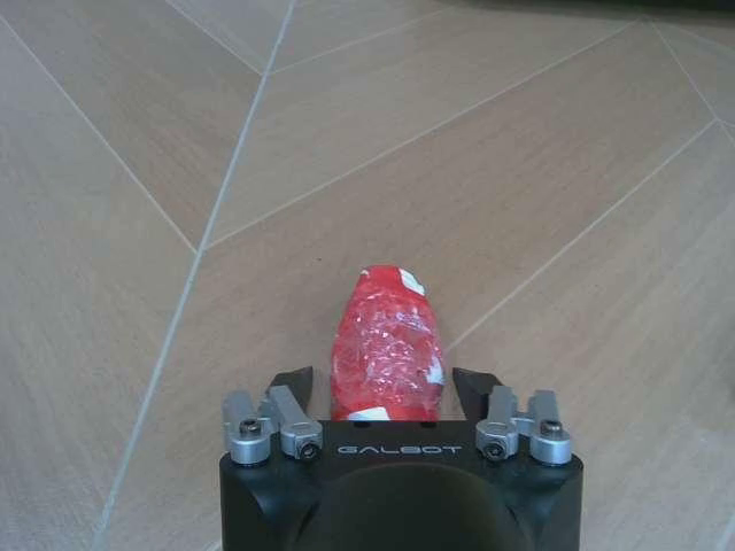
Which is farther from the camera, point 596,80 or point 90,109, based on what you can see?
point 596,80

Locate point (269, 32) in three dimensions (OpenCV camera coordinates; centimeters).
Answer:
(-7.6, -20.6, 37.0)

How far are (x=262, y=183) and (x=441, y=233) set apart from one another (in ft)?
0.380

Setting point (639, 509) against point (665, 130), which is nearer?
point (639, 509)

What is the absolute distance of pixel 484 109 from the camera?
334mm

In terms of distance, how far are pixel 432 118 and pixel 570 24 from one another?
0.203 metres

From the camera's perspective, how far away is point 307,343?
0.740 feet

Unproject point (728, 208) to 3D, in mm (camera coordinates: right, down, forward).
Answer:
(252, -50, 305)

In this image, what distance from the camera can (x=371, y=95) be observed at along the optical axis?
0.334m

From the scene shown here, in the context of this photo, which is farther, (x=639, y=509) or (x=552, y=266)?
(x=552, y=266)

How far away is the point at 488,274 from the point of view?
0.839ft

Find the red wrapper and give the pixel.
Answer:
(385, 339)

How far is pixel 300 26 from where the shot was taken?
37.7cm

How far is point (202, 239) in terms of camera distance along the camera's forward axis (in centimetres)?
25.5

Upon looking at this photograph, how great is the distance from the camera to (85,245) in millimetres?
248

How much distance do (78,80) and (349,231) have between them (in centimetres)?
23.6

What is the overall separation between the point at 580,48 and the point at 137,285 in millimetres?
403

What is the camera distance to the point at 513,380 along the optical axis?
0.758 feet
